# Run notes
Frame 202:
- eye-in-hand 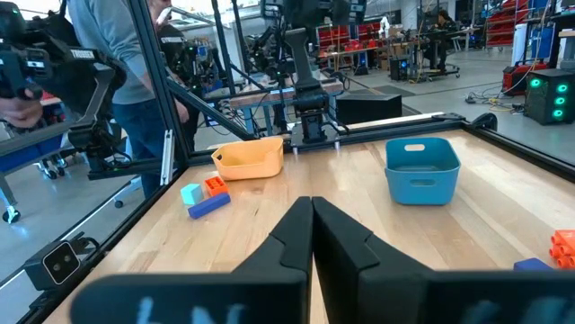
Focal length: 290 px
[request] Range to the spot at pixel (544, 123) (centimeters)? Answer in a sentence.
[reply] Seen from the camera, the spot at pixel (544, 123) lies at a depth of 297.2 cm.
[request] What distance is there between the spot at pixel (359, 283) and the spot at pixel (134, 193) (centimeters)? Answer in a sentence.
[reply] The 3D distance between the spot at pixel (359, 283) and the spot at pixel (134, 193) comes to 314.2 cm.
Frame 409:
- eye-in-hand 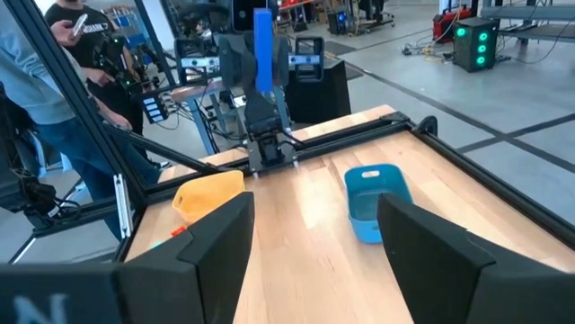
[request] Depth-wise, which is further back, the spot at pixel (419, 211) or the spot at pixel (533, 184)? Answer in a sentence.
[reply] As for the spot at pixel (419, 211) and the spot at pixel (533, 184), the farther away is the spot at pixel (533, 184).
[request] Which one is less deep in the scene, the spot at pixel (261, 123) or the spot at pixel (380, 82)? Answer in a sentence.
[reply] From the camera's viewpoint, the closer of the spot at pixel (261, 123) and the spot at pixel (380, 82) is the spot at pixel (261, 123).
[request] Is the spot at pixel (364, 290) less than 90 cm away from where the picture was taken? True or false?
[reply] true
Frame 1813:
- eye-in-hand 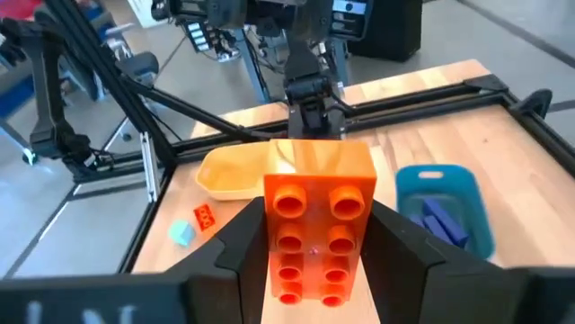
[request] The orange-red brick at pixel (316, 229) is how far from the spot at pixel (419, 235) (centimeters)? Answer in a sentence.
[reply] The straight-line distance between the spot at pixel (419, 235) and the orange-red brick at pixel (316, 229) is 2.8 cm.
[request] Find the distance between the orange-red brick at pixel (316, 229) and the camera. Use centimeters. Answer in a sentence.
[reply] Relative to the camera, the orange-red brick at pixel (316, 229) sits at a depth of 8.6 cm.
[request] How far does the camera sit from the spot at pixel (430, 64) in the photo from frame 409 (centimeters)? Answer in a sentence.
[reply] In camera coordinates, the spot at pixel (430, 64) in the photo from frame 409 has a depth of 371.0 cm.
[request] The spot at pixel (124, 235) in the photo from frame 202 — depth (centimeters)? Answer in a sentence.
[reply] The spot at pixel (124, 235) in the photo from frame 202 has a depth from the camera of 49.7 cm.
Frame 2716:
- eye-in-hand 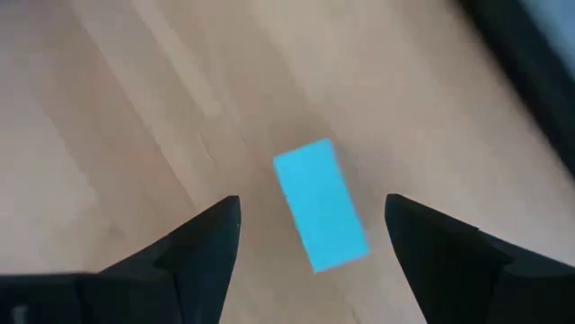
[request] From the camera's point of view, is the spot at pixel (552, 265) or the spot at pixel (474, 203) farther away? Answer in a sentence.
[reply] From the camera's viewpoint, the farther of the spot at pixel (474, 203) and the spot at pixel (552, 265) is the spot at pixel (474, 203).
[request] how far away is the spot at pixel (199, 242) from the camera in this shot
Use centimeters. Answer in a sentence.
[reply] Seen from the camera, the spot at pixel (199, 242) lies at a depth of 6.8 cm.
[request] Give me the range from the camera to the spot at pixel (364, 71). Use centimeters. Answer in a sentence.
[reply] In camera coordinates, the spot at pixel (364, 71) has a depth of 17.8 cm.
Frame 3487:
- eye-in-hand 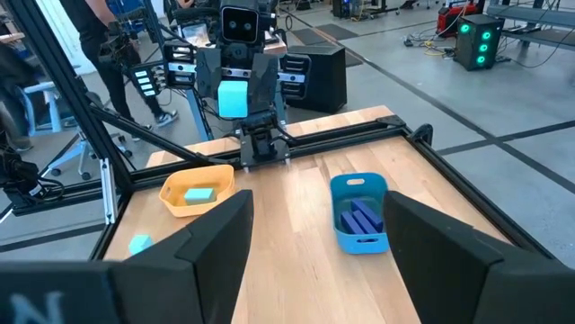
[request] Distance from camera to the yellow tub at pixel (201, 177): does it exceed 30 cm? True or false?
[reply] true
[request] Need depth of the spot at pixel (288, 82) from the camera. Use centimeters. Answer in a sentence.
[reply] The distance between the lens and the spot at pixel (288, 82) is 41.4 cm.
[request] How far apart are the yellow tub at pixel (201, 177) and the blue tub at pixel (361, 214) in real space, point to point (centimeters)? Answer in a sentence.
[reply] Going straight from the yellow tub at pixel (201, 177) to the blue tub at pixel (361, 214) covers 36.3 cm.
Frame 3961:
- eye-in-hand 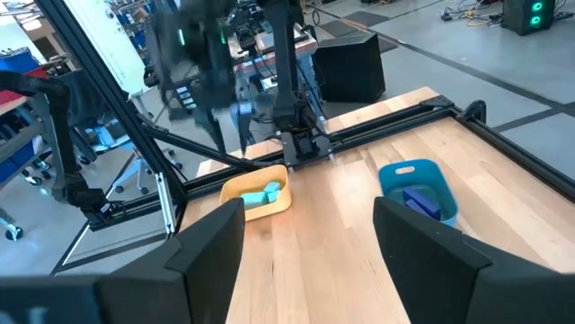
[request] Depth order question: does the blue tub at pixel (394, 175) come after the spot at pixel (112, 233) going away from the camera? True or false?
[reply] false
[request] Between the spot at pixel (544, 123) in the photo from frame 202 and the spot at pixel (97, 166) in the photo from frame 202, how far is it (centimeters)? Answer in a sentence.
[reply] The spot at pixel (544, 123) in the photo from frame 202 lies at a distance from the spot at pixel (97, 166) in the photo from frame 202 of about 388.9 cm.
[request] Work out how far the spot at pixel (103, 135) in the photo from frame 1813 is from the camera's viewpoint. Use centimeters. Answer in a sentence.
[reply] The distance from the camera to the spot at pixel (103, 135) in the photo from frame 1813 is 277.3 cm.
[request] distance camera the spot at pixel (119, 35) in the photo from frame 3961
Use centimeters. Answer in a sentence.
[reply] The spot at pixel (119, 35) in the photo from frame 3961 is at a depth of 454.0 cm.
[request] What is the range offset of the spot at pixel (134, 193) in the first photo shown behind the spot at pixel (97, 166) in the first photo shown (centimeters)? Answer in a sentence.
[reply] Measured from the camera, the spot at pixel (134, 193) in the first photo shown sits behind the spot at pixel (97, 166) in the first photo shown by 201.9 cm.
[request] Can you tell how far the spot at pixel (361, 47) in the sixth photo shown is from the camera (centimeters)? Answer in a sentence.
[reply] Measured from the camera, the spot at pixel (361, 47) in the sixth photo shown is 237.6 cm away.
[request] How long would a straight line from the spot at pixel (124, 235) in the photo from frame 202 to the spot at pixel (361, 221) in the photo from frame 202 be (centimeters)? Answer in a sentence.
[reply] The direct distance between the spot at pixel (124, 235) in the photo from frame 202 and the spot at pixel (361, 221) in the photo from frame 202 works out to 39.8 cm.
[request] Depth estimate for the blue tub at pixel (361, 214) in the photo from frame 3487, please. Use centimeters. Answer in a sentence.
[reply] In camera coordinates, the blue tub at pixel (361, 214) in the photo from frame 3487 has a depth of 52.6 cm.
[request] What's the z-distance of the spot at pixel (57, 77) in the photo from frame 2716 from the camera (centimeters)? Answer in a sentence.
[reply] The estimated depth of the spot at pixel (57, 77) in the photo from frame 2716 from the camera is 18.3 cm.
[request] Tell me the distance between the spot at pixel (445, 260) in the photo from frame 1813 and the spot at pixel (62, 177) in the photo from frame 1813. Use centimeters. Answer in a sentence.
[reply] Measured point to point, the spot at pixel (445, 260) in the photo from frame 1813 and the spot at pixel (62, 177) in the photo from frame 1813 are 302.9 cm apart.
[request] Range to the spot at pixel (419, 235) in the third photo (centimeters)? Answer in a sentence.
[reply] The camera's distance to the spot at pixel (419, 235) in the third photo comes out to 7.3 cm.
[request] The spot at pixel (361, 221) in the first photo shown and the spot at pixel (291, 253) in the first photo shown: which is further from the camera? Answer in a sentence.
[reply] Looking at the spot at pixel (361, 221) in the first photo shown and the spot at pixel (291, 253) in the first photo shown, the one further back is the spot at pixel (361, 221) in the first photo shown.
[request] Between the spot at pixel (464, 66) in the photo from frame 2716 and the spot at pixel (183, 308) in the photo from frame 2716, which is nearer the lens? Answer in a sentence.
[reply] Measured from the camera, the closer of the spot at pixel (183, 308) in the photo from frame 2716 and the spot at pixel (464, 66) in the photo from frame 2716 is the spot at pixel (183, 308) in the photo from frame 2716.
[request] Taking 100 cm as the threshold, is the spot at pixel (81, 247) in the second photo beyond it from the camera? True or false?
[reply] true
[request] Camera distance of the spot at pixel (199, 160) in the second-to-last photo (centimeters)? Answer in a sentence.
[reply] The spot at pixel (199, 160) in the second-to-last photo sits 72.0 cm from the camera.
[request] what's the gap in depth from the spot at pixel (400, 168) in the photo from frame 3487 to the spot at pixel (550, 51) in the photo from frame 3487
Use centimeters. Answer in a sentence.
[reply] The spot at pixel (550, 51) in the photo from frame 3487 sits deeper in the scene than the spot at pixel (400, 168) in the photo from frame 3487, by 268.5 cm.
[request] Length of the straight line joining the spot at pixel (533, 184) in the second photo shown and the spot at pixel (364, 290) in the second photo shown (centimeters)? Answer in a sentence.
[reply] Taking depth into account, the spot at pixel (533, 184) in the second photo shown and the spot at pixel (364, 290) in the second photo shown are 176.3 cm apart.
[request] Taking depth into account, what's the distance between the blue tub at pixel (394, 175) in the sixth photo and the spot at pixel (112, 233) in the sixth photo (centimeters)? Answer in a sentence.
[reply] Measured point to point, the blue tub at pixel (394, 175) in the sixth photo and the spot at pixel (112, 233) in the sixth photo are 234.3 cm apart.
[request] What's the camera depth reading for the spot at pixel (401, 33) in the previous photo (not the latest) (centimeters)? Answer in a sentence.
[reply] The spot at pixel (401, 33) in the previous photo (not the latest) appears at a camera distance of 483.7 cm.
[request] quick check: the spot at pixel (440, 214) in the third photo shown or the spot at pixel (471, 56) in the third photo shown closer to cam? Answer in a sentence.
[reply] Weighing the spot at pixel (440, 214) in the third photo shown against the spot at pixel (471, 56) in the third photo shown for camera distance, the nearer is the spot at pixel (440, 214) in the third photo shown.
